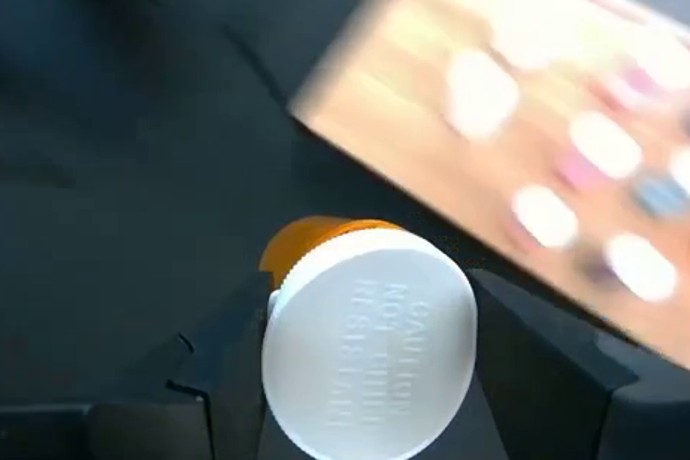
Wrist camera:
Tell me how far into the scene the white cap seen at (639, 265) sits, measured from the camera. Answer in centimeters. It's 32.5 cm away.
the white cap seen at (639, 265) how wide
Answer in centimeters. Maybe 3.1 cm.
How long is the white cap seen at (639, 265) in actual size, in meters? I'd put the white cap seen at (639, 265) at 0.053 m.
